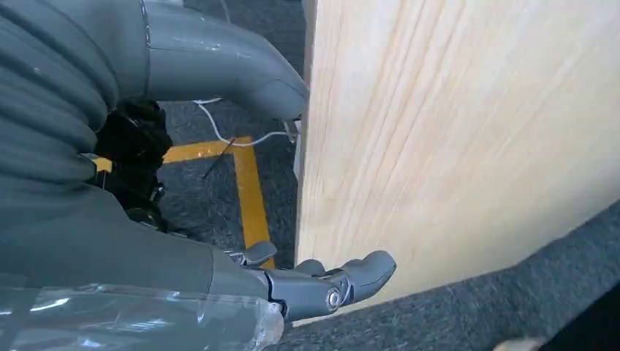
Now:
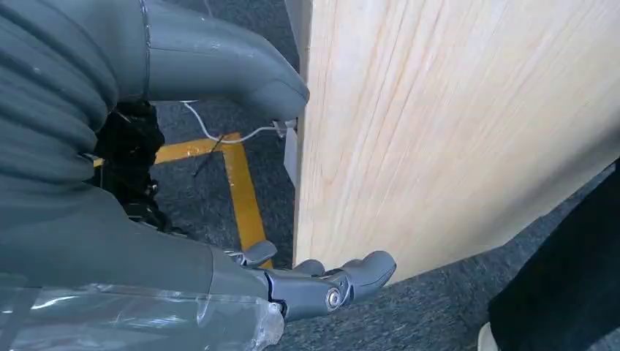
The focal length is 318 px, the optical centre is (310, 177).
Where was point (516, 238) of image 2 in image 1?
[529, 259]
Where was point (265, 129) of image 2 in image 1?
[277, 134]
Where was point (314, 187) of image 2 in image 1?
[315, 204]
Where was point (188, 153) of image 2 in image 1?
[199, 154]
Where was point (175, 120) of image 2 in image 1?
[188, 120]
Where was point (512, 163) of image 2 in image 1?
[527, 186]
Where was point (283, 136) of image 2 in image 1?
[293, 141]
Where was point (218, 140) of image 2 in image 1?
[229, 142]
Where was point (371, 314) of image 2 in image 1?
[372, 328]
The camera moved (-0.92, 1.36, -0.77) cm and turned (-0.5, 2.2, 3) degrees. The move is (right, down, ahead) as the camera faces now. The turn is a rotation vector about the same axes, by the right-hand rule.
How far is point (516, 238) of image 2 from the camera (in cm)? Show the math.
Match in image 1: (529, 259)
Lens distortion: small
With the camera's turn undone = (529, 259) rotated by (0.5, -2.2, -3) degrees = (515, 243)
Shift in y = 243 - 238 = 5 px, too small to triangulate
Depth: about 89.3 cm
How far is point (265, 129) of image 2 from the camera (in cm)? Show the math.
Match in image 1: (277, 134)
Lens distortion: small
With the camera's turn undone = (277, 134) rotated by (0.5, -2.2, -3) degrees = (262, 133)
Shift in y = 133 - 129 = 4 px, too small to triangulate
Depth: about 101.5 cm
